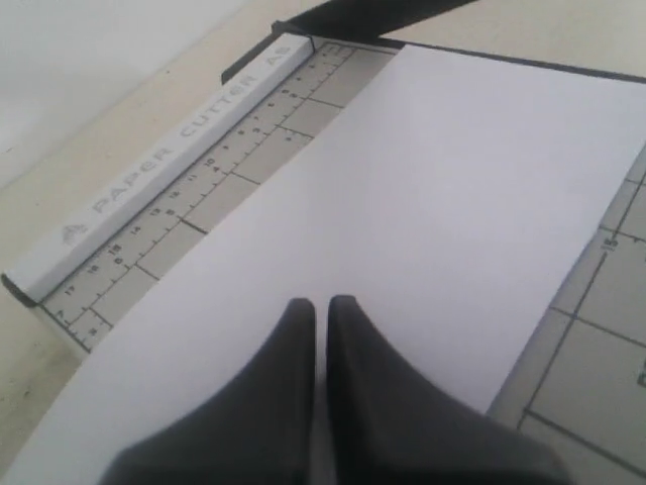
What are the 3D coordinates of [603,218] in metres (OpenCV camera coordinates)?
(0.083, 0.000, 0.147)

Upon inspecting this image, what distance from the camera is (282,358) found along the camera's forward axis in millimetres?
85

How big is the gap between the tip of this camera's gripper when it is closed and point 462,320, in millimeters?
39

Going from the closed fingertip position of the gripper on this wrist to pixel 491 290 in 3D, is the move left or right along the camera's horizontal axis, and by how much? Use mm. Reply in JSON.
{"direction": "right", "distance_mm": 45}

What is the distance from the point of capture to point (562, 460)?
10.9cm

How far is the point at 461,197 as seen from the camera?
0.533 feet

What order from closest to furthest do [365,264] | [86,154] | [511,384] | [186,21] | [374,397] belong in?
[374,397] < [511,384] < [365,264] < [86,154] < [186,21]

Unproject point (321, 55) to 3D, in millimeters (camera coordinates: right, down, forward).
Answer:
(0, -81, 245)

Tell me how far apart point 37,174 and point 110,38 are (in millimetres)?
99

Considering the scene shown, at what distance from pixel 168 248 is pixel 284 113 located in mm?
80

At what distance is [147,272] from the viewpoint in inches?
6.96

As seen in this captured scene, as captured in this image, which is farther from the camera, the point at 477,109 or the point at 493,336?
the point at 477,109

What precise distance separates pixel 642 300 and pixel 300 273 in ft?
0.307

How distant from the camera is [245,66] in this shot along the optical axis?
0.786 feet

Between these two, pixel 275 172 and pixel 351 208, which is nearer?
pixel 351 208

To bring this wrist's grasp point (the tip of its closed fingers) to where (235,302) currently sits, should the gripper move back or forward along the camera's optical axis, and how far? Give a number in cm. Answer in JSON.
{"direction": "forward", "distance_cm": 3.5}

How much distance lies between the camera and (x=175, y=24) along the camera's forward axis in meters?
0.357

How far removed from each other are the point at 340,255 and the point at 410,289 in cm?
2.6

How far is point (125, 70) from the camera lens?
342 mm

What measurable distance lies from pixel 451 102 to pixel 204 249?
110 mm

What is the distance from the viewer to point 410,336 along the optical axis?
0.134 metres

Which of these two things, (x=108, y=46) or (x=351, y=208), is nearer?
(x=351, y=208)

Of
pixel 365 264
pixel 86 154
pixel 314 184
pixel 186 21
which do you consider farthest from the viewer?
pixel 186 21

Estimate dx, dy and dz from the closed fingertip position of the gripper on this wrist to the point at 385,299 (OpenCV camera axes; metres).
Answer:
(0.017, -0.009, 0.023)

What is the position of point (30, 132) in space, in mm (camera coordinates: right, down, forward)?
(-180, -54, 310)

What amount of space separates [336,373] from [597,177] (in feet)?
0.369

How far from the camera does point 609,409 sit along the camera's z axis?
114 millimetres
